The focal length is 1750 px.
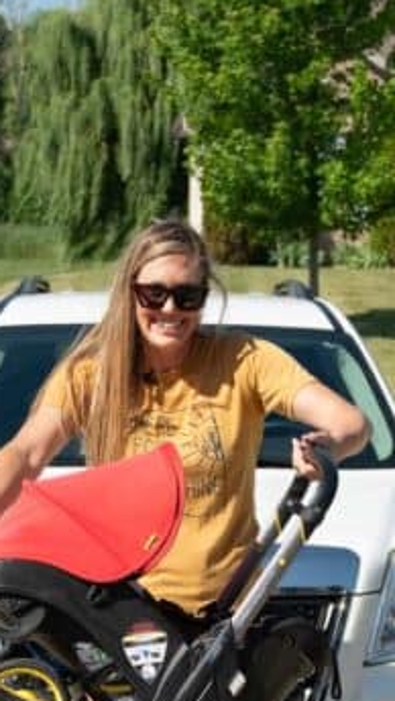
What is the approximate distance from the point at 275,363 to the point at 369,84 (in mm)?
16317

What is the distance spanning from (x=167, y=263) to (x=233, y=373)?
259 mm

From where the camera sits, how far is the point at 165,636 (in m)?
3.15

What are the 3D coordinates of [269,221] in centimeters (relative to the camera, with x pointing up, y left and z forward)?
(145, -81, 1984)

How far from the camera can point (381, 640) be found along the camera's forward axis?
4091 millimetres

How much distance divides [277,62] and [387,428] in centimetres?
1451

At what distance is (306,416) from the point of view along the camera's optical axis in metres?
3.39

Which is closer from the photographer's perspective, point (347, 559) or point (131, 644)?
point (131, 644)

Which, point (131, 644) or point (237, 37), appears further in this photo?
point (237, 37)

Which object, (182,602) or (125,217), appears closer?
(182,602)

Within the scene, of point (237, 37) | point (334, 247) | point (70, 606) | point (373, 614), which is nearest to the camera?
point (70, 606)

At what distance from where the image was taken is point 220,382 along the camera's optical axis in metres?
3.45

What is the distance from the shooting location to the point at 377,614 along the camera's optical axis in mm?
4107

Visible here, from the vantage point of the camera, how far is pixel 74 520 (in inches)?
121

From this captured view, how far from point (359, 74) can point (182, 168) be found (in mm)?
15198

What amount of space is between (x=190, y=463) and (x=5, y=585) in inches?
20.6

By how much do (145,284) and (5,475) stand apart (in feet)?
1.52

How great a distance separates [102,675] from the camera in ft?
10.4

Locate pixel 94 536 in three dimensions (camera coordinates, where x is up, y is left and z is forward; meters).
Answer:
(-0.33, 0.18, 3.06)

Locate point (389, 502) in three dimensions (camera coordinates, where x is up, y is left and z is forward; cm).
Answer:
(-40, -51, 465)

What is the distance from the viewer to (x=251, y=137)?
19.5m

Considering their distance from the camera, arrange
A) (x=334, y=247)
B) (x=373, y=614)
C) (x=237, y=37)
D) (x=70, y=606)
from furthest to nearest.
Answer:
(x=334, y=247)
(x=237, y=37)
(x=373, y=614)
(x=70, y=606)

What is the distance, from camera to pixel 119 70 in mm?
33839
